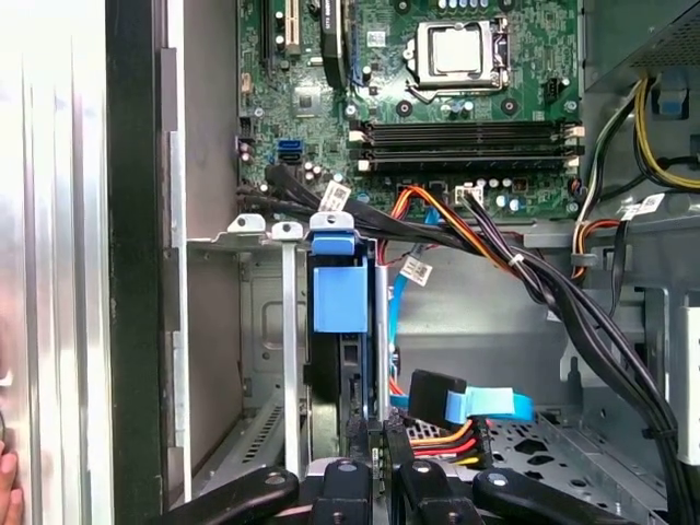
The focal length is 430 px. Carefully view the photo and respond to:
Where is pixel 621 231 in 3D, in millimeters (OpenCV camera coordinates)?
(155, -21, 244)

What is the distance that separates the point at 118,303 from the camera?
15.7 cm

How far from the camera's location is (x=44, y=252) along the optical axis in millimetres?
336

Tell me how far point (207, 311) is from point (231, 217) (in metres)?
0.071

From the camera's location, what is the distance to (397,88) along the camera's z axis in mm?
309

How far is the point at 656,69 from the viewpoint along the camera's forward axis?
0.279m

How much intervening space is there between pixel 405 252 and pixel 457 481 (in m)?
0.183

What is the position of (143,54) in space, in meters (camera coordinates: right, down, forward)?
(-0.075, -0.078, 0.156)

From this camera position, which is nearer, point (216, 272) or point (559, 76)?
point (216, 272)

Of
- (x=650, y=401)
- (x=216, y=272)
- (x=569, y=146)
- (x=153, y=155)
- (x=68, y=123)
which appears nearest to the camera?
(x=153, y=155)

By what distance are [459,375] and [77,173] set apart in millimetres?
335

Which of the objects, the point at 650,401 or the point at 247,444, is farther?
the point at 247,444

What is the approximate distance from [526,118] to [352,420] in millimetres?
247

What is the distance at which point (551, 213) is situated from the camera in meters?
0.308

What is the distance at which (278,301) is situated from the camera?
32.6 centimetres

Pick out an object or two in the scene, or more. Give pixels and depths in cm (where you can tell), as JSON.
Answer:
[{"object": "drive cage", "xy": [263, 327], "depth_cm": 32.6}, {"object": "disk", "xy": [334, 361], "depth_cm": 17.7}, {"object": "flat blue cable", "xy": [481, 403]}]

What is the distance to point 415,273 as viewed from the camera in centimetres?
27.2

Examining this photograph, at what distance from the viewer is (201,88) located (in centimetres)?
23.1
